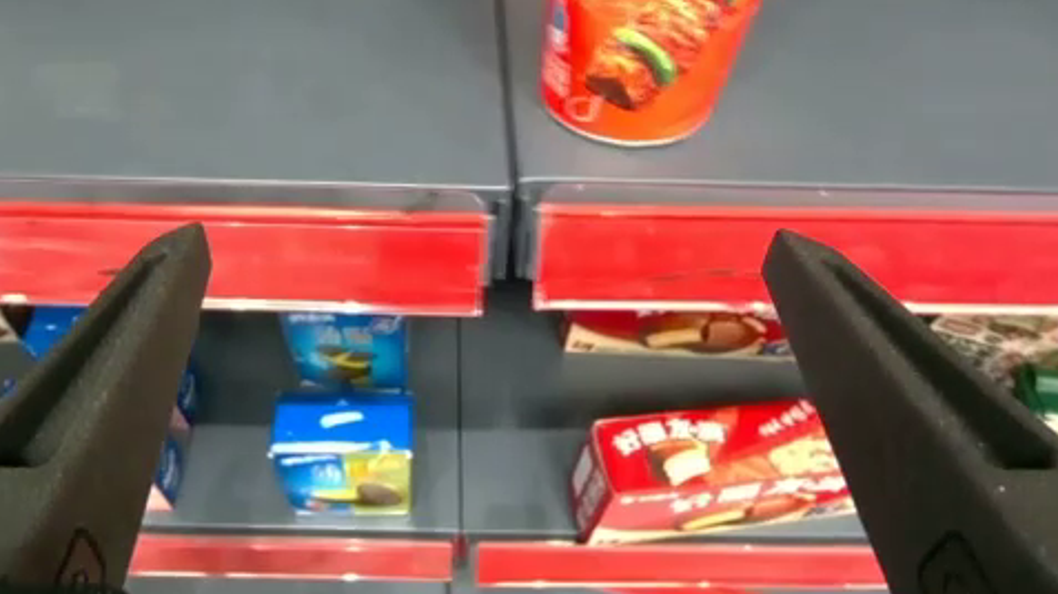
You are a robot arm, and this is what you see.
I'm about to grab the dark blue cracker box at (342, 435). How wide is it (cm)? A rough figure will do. About 10 cm.
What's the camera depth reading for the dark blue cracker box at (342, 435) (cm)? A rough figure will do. About 50 cm.
